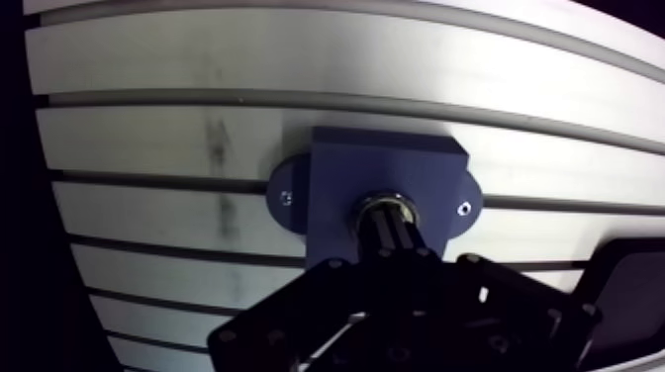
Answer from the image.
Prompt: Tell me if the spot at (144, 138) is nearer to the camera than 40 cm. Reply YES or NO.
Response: YES

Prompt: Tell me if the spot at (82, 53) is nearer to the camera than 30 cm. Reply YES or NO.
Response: YES

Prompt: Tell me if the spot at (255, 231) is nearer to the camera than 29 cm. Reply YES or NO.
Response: YES

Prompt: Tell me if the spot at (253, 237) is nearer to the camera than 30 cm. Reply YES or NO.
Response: YES

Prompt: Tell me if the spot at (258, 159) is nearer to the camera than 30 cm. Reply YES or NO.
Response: YES

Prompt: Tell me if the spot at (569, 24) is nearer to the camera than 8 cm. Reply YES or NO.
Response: NO

